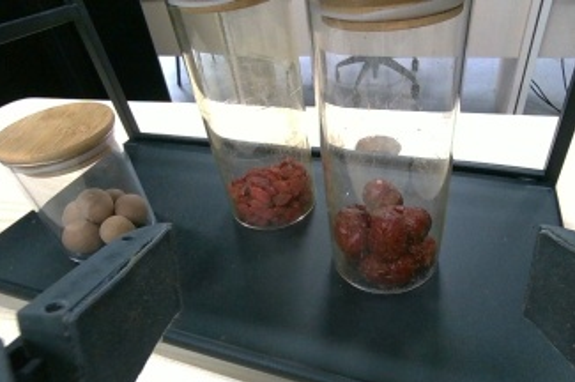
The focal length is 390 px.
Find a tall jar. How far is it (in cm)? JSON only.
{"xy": [388, 43], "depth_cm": 13.7}
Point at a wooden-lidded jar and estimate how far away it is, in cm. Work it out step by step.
Position in the image: (57, 147)
Opposite edges: (32, 199), (122, 151)
Size in the image = sqrt((122 - 32)^2 + (199 - 151)^2) = 102 px
Physical size ≈ 5.9 cm
Depth = focal length * physical size / size in the image = 390 * 5.9 / 102 = 22.6 cm
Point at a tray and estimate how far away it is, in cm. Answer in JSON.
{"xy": [434, 351], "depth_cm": 19.1}
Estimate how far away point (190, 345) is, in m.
0.200
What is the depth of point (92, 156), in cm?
22.3
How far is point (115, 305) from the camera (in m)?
0.068
